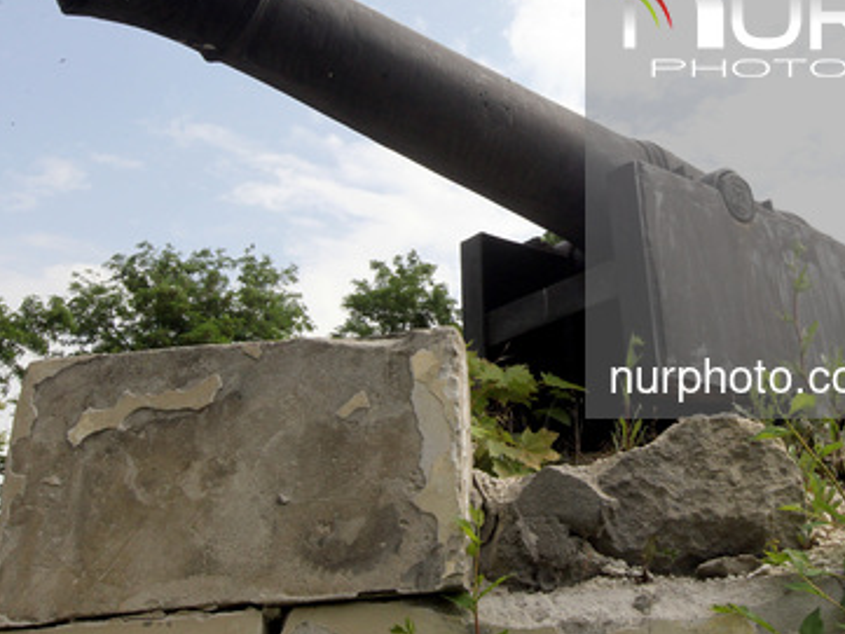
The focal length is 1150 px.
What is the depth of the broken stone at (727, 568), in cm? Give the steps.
Edges: (695, 571), (761, 562)
Real span ~ 11.6 cm
Apparent span = sqrt((761 - 695)**2 + (571 - 562)**2) = 67 px
Depth = focal length * real span / apparent span = 1150 * 11.6 / 67 = 199.1 cm
